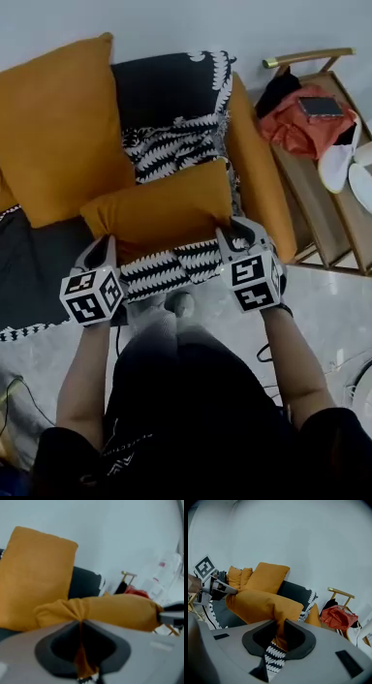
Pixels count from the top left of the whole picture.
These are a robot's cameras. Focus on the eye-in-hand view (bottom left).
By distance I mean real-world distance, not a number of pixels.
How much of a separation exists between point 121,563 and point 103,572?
22.8cm

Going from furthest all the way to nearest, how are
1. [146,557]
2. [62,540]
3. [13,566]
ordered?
[146,557] > [62,540] > [13,566]

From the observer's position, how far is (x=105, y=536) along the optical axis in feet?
1.614

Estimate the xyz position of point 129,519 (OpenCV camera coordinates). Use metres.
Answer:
(0.350, -0.598, 0.476)

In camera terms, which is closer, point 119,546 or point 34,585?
point 34,585

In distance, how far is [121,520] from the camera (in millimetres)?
457

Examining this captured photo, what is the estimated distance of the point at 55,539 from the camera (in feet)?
1.003

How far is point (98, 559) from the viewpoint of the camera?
0.586 metres

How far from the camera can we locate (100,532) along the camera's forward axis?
0.458 m

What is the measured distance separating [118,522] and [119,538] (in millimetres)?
129

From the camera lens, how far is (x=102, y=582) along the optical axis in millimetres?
657

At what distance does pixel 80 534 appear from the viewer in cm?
41.0

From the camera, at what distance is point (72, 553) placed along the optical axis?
361mm

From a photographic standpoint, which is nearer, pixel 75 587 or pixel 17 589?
pixel 17 589

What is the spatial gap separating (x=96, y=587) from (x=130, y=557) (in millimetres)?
507

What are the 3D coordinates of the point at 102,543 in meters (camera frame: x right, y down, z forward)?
(0.087, -0.359, 0.518)

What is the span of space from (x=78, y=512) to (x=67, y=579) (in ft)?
1.375

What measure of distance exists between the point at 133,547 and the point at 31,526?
869 mm

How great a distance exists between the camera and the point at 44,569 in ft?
0.885

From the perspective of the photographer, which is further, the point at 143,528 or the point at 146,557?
the point at 146,557

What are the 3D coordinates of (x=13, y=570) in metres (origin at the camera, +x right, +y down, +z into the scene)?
(-0.301, -0.077, 0.199)

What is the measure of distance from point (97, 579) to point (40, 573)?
1.430ft

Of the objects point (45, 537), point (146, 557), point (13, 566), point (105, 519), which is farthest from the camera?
point (146, 557)
